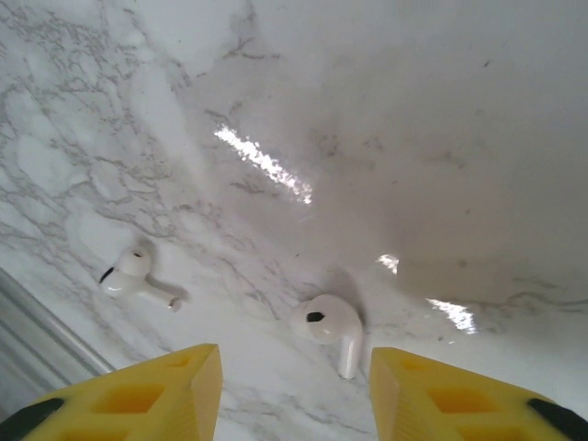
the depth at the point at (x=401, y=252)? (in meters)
Close to 0.11 m.

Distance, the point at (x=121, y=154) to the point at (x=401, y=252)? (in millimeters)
Best guess: 105 mm.

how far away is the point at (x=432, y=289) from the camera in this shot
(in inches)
It's roughly 4 in from the lens.

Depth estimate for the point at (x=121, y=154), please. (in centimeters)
About 13 cm from the camera.

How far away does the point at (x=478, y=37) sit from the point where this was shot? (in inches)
The point at (x=478, y=37) sits about 3 in away.

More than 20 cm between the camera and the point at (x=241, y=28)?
No

